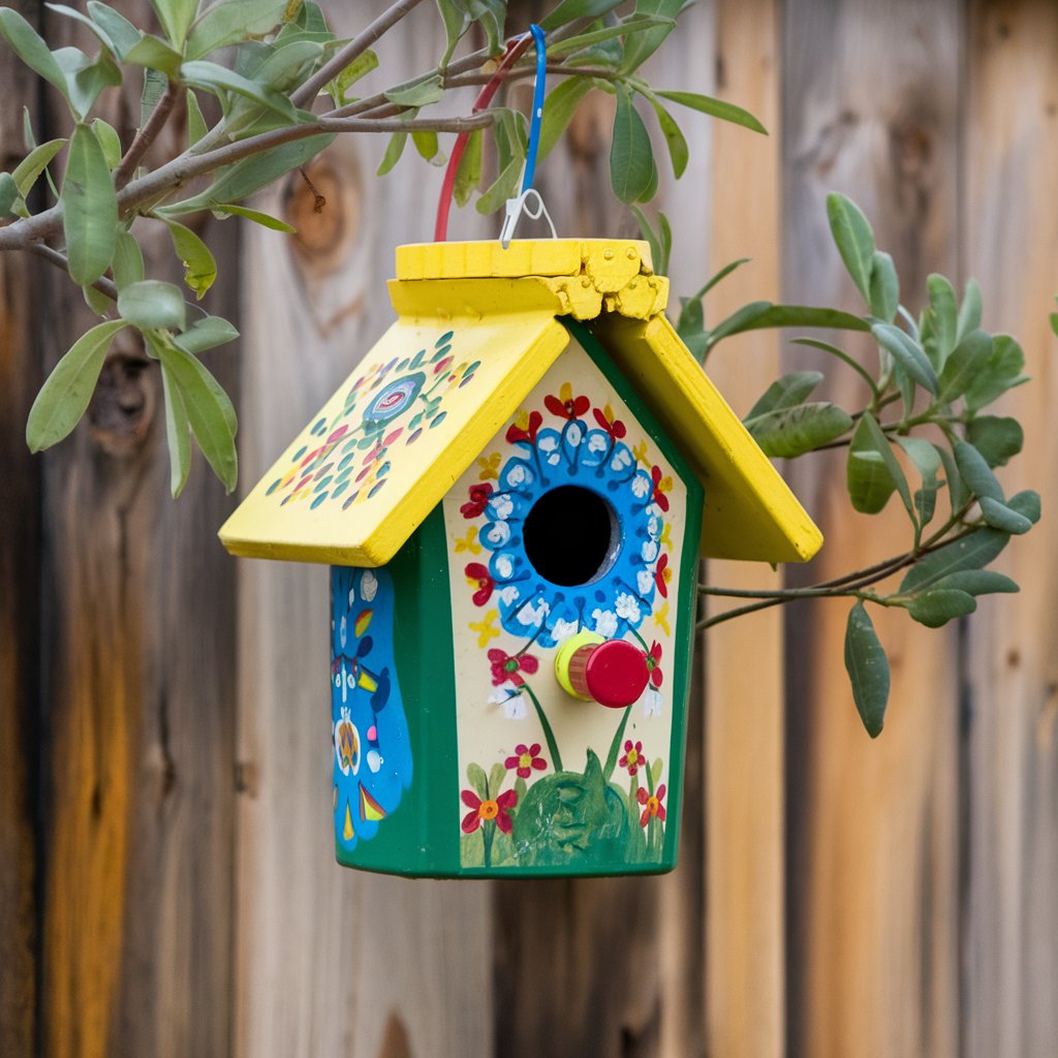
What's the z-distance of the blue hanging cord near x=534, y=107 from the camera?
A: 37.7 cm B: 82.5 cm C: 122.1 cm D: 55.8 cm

B

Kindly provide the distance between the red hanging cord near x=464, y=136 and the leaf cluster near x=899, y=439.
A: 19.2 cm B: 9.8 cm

A

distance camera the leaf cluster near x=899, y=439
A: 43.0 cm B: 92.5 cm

B

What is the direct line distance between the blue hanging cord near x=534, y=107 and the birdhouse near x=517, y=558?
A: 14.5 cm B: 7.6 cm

A

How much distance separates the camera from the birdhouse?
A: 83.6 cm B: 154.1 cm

A

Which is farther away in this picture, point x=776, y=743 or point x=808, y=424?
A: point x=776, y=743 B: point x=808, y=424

A

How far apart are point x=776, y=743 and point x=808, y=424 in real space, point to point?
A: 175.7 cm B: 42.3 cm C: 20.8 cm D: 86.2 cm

C

